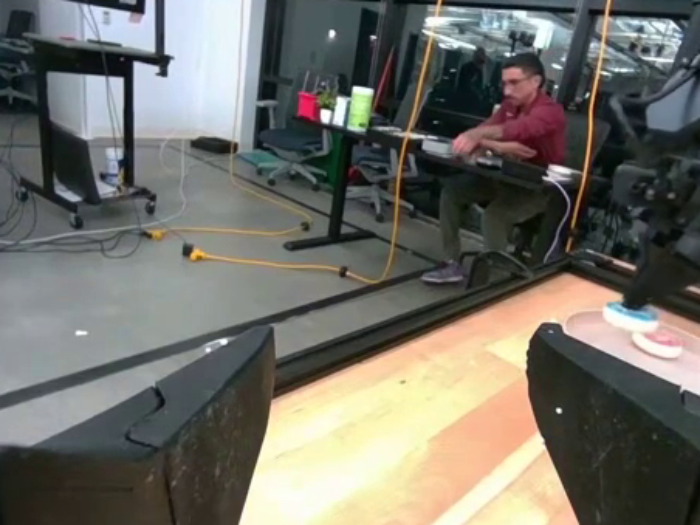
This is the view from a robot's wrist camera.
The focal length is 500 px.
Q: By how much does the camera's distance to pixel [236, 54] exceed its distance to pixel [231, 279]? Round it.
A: 1.7 metres.
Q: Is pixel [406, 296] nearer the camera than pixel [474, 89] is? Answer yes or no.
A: Yes.
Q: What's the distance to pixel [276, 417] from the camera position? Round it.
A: 0.4 metres.
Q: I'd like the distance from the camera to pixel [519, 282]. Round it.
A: 0.7 metres.
